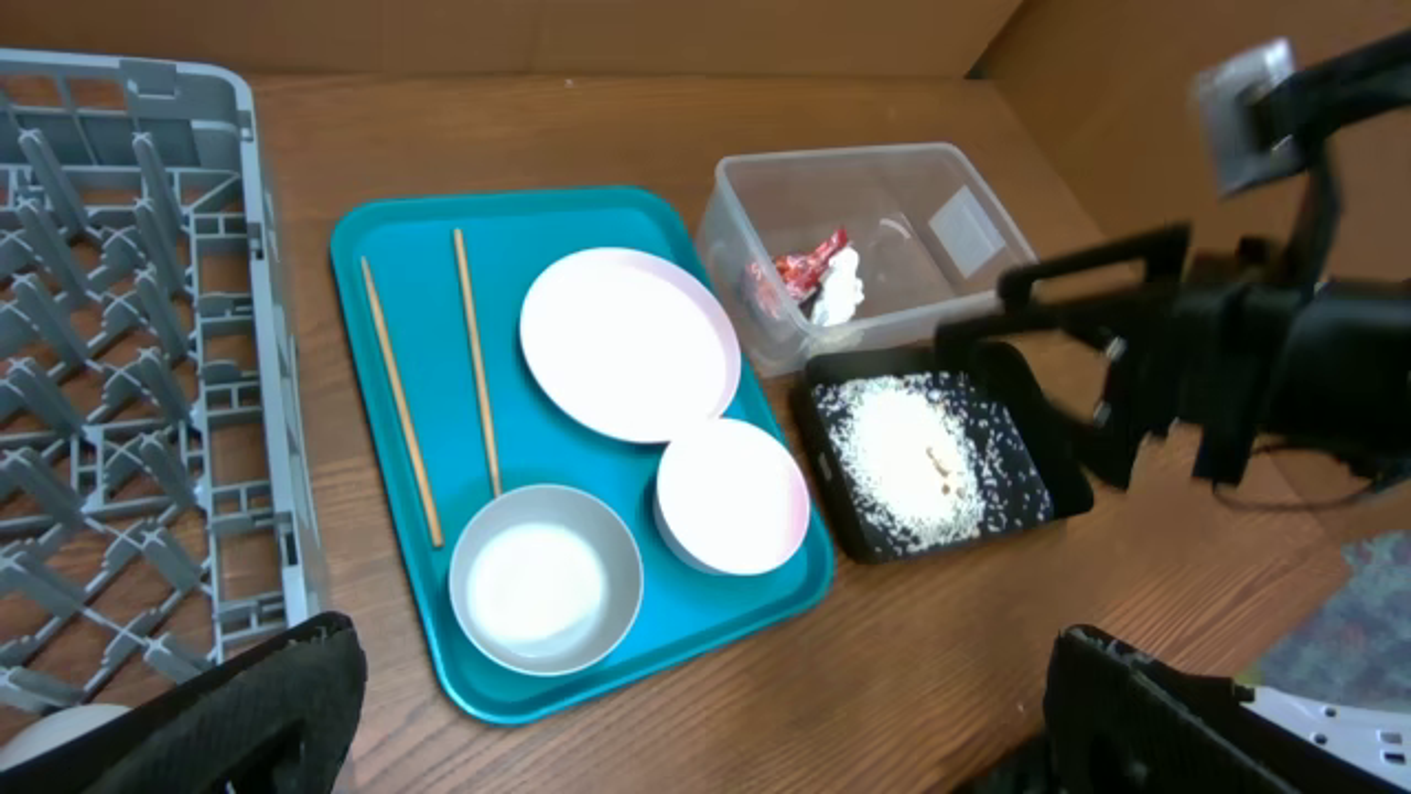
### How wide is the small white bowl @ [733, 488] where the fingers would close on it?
About 11.6 cm, judging by the image.

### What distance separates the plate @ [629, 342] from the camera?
Estimated at 60.0 cm.

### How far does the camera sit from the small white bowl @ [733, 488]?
55.2 cm from the camera.

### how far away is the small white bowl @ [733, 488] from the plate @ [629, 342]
I get 15.1 cm.

